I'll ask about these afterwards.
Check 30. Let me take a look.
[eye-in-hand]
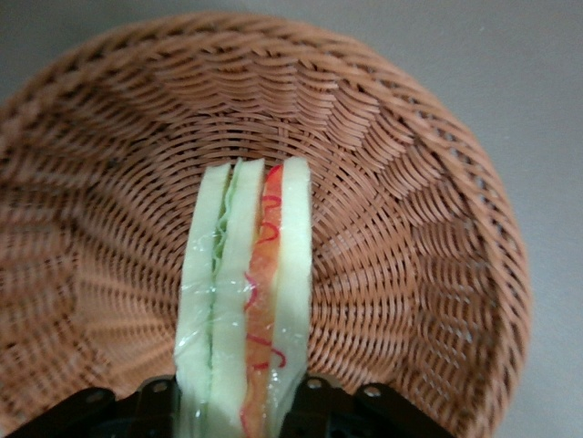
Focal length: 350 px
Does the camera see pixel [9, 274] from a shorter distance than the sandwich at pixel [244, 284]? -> No.
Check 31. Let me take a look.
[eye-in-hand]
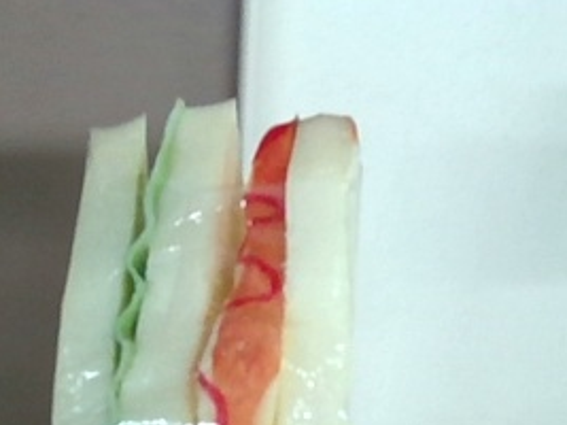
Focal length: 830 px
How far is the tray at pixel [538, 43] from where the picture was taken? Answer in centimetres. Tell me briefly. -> 31.8 centimetres.
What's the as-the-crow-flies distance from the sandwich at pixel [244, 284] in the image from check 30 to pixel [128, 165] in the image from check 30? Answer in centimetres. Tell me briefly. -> ~11.3 centimetres
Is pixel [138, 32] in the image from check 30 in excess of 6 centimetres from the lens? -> Yes.
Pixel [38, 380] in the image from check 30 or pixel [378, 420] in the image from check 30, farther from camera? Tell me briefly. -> The farther one is pixel [38, 380] in the image from check 30.
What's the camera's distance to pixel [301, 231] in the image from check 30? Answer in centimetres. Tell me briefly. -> It's roughly 14.3 centimetres from the lens.
